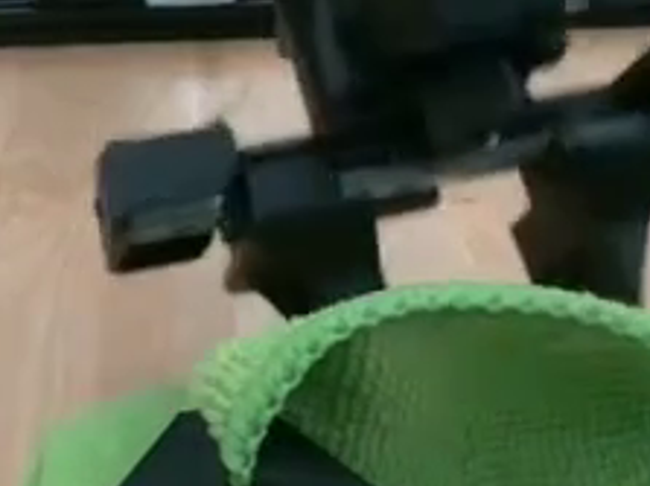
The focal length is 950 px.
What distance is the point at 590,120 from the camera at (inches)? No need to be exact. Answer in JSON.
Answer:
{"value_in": 10}
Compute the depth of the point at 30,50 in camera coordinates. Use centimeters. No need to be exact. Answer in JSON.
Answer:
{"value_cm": 51}
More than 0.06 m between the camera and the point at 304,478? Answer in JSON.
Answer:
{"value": true}
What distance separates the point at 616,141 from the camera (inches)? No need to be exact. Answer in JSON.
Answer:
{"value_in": 10}
